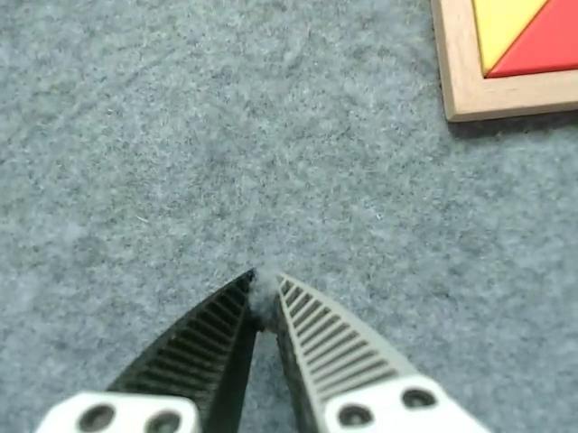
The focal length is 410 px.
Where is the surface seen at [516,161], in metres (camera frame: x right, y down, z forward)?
(0.073, -0.017, 0.131)

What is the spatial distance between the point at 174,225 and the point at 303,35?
78mm

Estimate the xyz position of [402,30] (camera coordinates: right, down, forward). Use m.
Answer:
(0.038, -0.062, 0.137)

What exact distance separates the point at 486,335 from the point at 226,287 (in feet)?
0.27

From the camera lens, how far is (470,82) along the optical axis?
0.12m

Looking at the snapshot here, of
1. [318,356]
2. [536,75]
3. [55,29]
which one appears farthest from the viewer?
[55,29]

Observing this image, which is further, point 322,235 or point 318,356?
point 322,235

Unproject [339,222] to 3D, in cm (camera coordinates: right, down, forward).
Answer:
(1.6, 0.2, 13.3)

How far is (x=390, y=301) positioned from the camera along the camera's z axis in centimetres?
13.0

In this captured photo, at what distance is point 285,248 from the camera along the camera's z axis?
13.4 cm

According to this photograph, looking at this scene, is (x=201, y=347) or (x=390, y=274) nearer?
(x=201, y=347)

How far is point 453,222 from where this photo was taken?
0.13 meters

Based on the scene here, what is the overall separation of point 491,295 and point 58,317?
0.465 feet

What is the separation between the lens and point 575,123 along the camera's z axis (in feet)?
0.43

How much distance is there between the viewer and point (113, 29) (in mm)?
144

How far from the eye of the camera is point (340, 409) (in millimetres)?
72

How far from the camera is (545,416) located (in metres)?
0.12

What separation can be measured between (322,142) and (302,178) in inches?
0.54

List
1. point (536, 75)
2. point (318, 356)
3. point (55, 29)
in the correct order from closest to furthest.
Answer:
1. point (318, 356)
2. point (536, 75)
3. point (55, 29)

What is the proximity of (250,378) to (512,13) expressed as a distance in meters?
0.14

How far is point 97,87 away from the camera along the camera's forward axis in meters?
0.14

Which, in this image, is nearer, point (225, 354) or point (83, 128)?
point (225, 354)

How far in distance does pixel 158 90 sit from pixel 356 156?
7.2 cm
